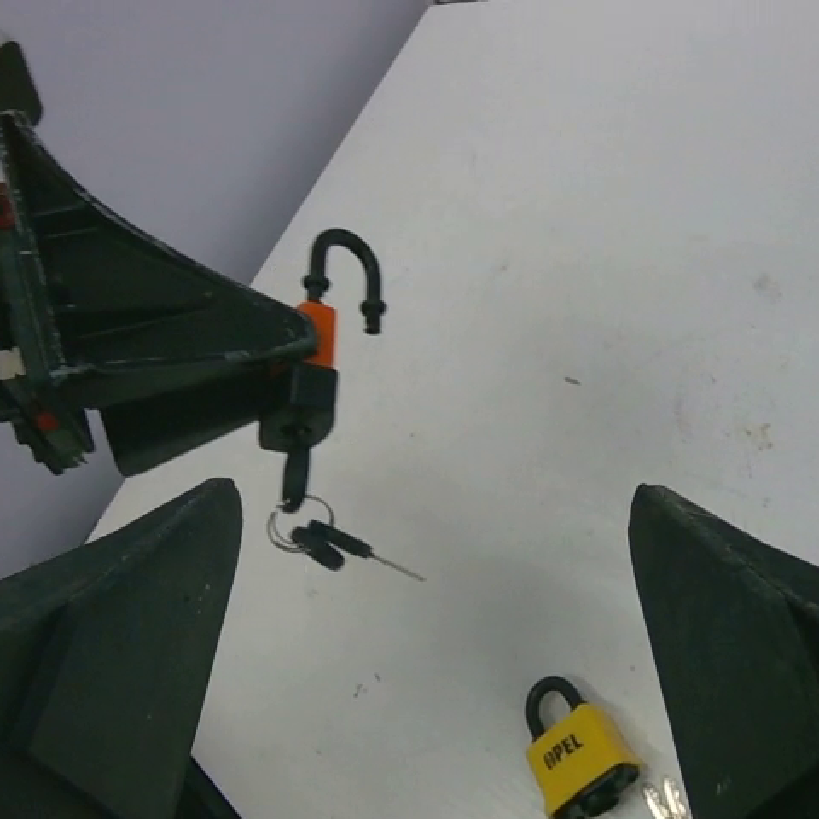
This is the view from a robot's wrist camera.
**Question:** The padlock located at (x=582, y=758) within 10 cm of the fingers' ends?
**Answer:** no

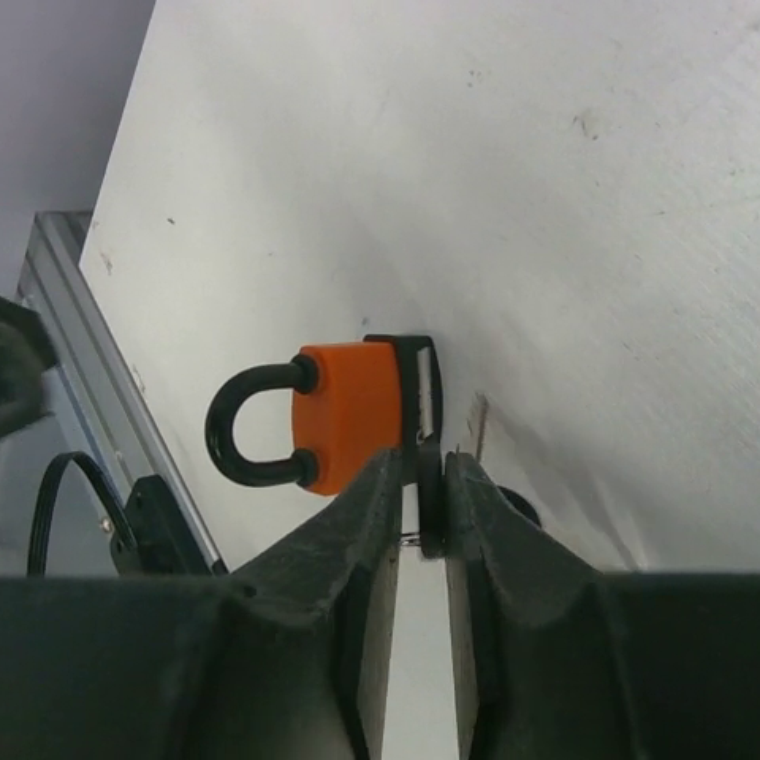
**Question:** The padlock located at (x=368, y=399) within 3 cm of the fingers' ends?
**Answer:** no

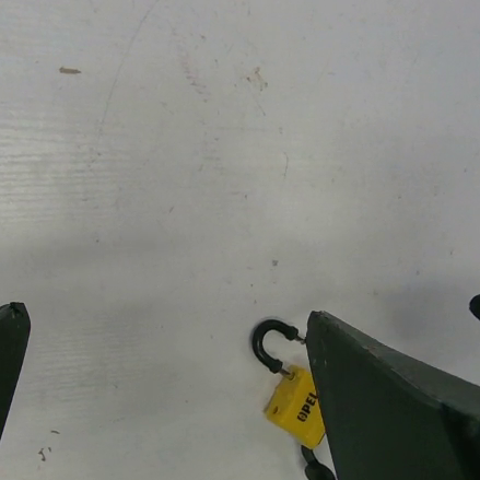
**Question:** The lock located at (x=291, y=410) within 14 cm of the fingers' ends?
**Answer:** no

